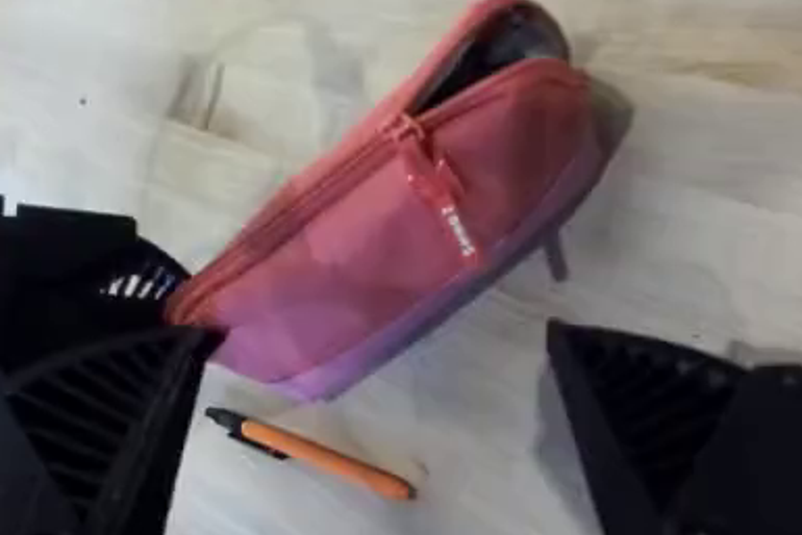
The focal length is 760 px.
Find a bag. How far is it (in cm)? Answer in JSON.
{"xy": [401, 221], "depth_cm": 31.0}
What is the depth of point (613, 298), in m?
0.332
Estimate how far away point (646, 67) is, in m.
0.336
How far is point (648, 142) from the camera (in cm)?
33.1
